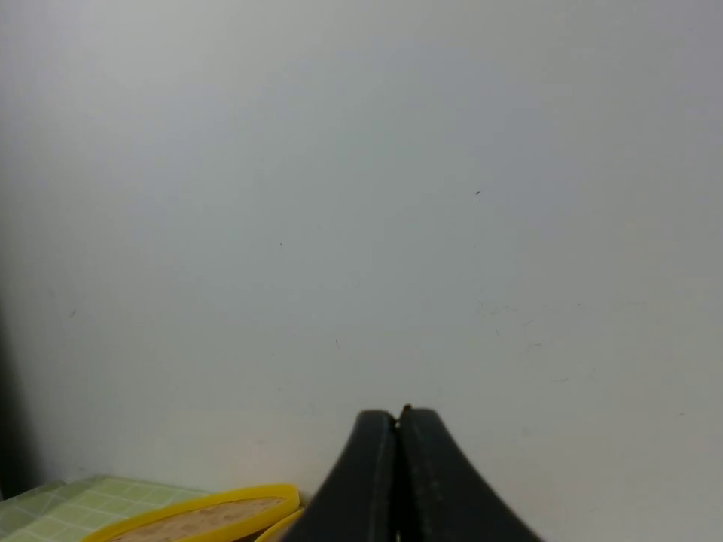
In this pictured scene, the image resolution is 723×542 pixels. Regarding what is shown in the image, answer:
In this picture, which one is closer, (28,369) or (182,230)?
(182,230)

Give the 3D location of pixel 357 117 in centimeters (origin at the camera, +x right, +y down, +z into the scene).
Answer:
(-0.4, -16.5, 73.4)

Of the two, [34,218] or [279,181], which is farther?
[34,218]

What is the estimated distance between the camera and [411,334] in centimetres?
76.6

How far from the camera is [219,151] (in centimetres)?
84.2

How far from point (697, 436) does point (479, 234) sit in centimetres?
28.1

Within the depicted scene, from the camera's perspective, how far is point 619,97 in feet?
1.964

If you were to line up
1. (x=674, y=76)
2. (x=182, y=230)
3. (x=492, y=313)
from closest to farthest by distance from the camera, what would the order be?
1. (x=674, y=76)
2. (x=492, y=313)
3. (x=182, y=230)

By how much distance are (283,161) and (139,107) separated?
23.2 cm

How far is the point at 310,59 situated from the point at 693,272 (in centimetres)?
44.3

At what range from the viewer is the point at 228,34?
0.795 metres

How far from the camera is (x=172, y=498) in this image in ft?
3.286

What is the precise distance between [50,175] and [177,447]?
17.35 inches

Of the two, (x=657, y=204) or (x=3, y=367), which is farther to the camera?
(x=3, y=367)

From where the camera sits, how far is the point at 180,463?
102.6cm

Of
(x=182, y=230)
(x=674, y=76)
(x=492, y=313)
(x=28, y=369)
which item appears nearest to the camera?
(x=674, y=76)

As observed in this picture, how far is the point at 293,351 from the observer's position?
0.861 m

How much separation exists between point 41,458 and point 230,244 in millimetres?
638

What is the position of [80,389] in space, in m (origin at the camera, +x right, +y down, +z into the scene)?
(-0.450, 0.190, 1.104)

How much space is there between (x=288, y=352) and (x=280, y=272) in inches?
4.16

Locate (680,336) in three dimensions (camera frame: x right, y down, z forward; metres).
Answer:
(0.291, 0.060, 0.620)

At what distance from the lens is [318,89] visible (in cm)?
75.1

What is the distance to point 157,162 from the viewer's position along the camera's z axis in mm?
899
